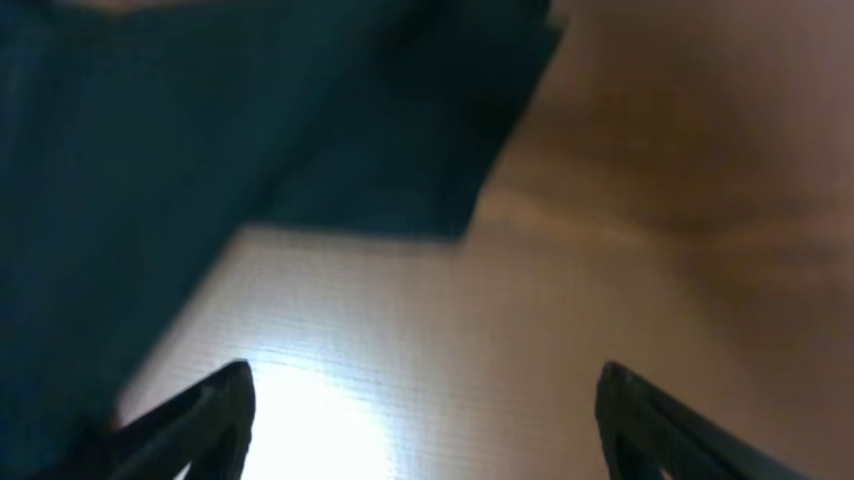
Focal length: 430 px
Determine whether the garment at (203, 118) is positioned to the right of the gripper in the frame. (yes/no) no
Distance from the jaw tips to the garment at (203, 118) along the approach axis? The garment at (203, 118): 15.6 centimetres.
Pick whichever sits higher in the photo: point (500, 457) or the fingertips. In the photo, the fingertips appear higher than point (500, 457).
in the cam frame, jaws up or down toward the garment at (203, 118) Shift up, then it points at the garment at (203, 118).
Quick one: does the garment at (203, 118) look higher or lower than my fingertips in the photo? The garment at (203, 118) is higher in the photo.
